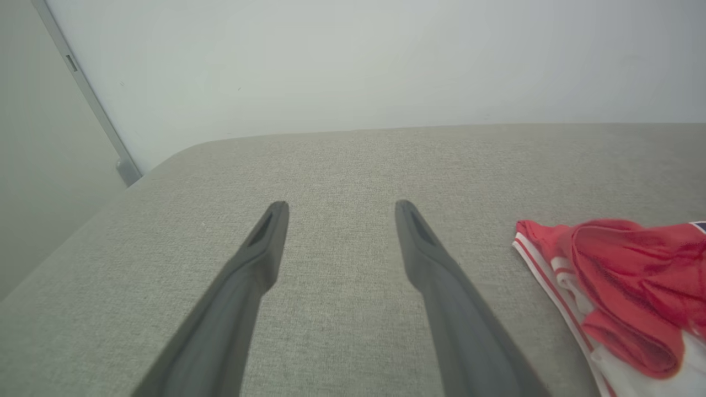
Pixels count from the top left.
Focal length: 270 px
Q1. How far would I have to move to get from the point at 528,74 to the garment at 624,275 in a straight line?
A1. 0.551 m

Q2. Who's farther from the camera here, the point at 626,336 or the garment at 624,275?
A2. the garment at 624,275

Q3. Measure how far the point at 432,203 and the point at 626,336 are from each other.
A3. 0.168 m

Q4. Need the closer of the point at 486,140 and the point at 236,140 to the camera.
A4. the point at 486,140

Q5. Is the camera closer to the point at 161,92 than to the point at 432,203? Write 1 for yes and 0 for no.
A5. 0

Q6. In this photo, does the point at 528,74 lie less than 1 m from the point the shot was taken from? Write 1 for yes and 0 for no.
A6. 1

Q7. Give me the range from the camera to the point at 428,59.
A7. 0.563 m

